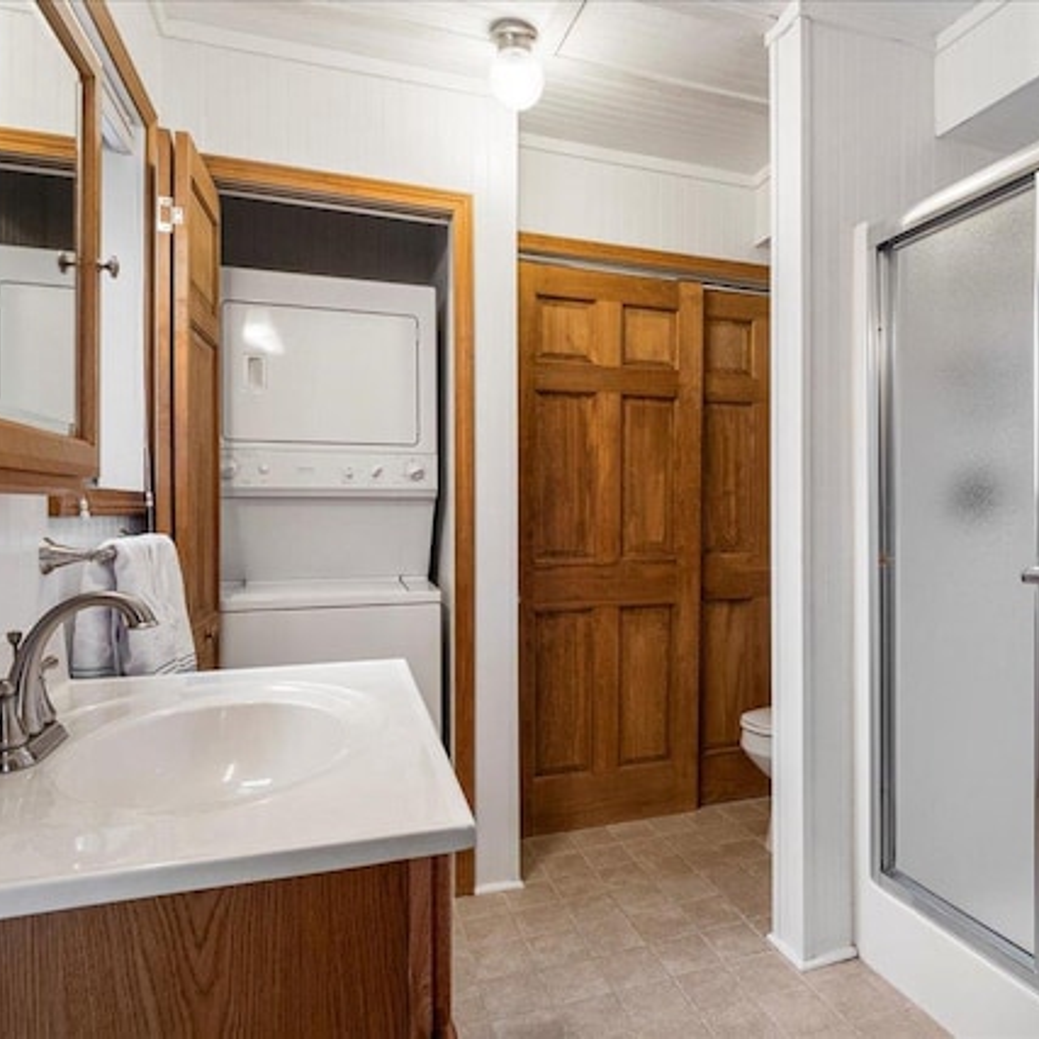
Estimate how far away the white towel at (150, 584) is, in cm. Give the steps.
Edge pixels: (131, 535), (131, 675)
True size ≈ 26.3 cm
Apparent size = 675 − 535 = 140 px
Focal length ≈ 770 px
Depth = focal length × true size / apparent size = 770 × 26.3 / 140 = 144.7 cm
